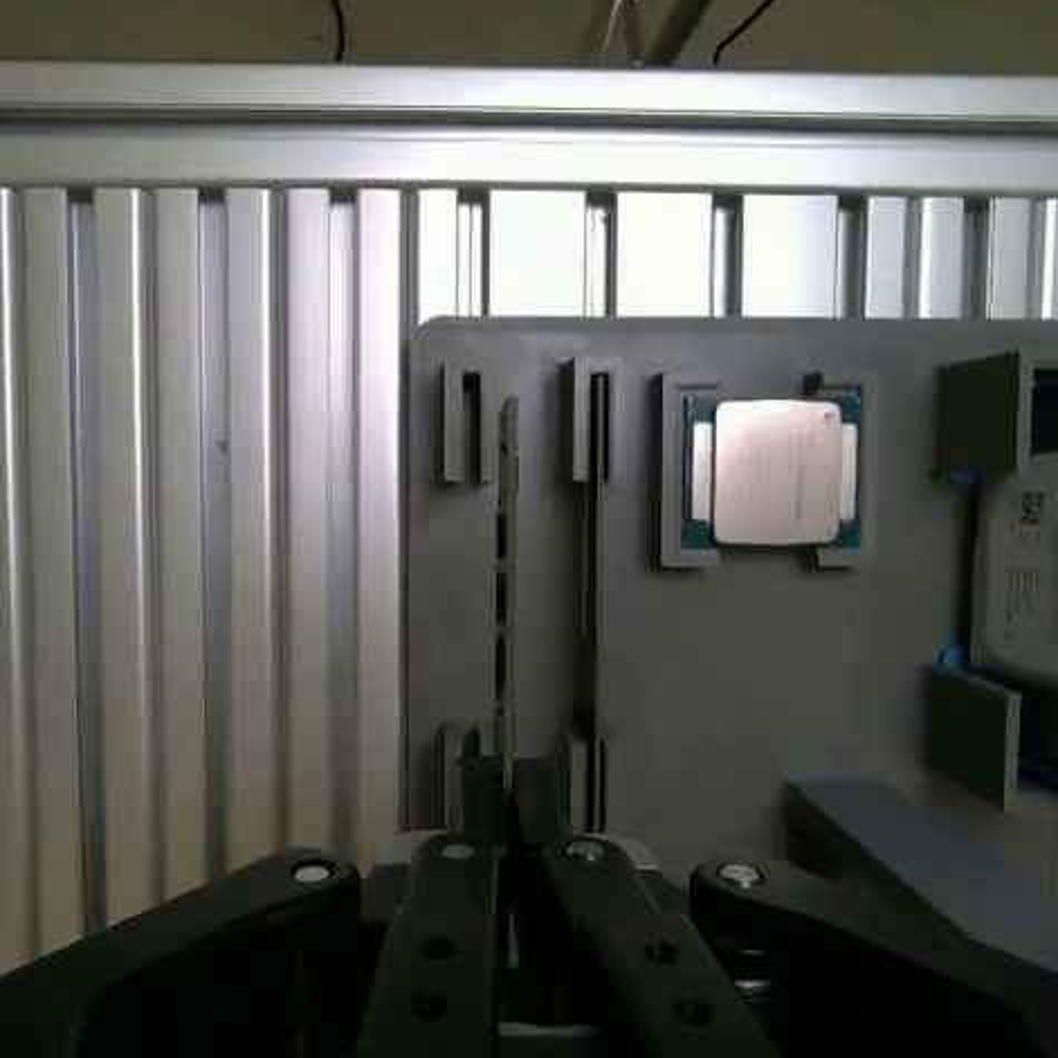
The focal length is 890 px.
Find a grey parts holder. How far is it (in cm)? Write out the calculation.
Position in the image: (710, 666)
Edges: (409, 597), (958, 597)
Apparent size = 958 - 409 = 549 px
Physical size ≈ 17.1 cm
Depth = focal length · physical size / apparent size = 890 · 17.1 / 549 = 27.7 cm
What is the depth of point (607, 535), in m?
0.27
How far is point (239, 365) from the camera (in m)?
0.27
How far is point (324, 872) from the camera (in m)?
0.10
